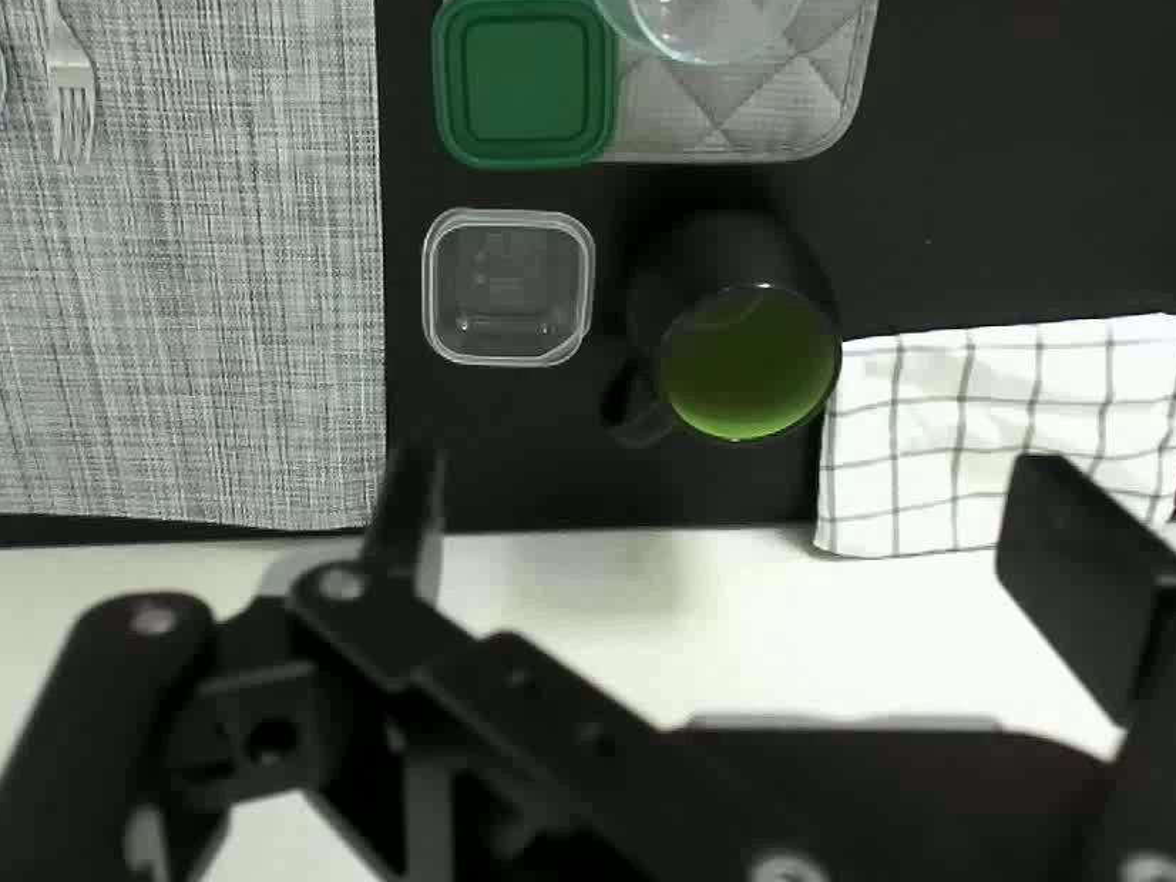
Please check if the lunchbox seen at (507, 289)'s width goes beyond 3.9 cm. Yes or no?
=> yes
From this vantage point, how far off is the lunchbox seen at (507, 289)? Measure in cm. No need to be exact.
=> 57 cm
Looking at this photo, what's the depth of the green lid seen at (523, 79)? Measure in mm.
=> 513 mm
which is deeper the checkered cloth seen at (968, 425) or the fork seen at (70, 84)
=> the checkered cloth
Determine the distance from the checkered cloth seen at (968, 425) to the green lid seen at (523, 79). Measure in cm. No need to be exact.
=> 33 cm
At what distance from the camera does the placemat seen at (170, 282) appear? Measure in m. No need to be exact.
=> 0.58 m
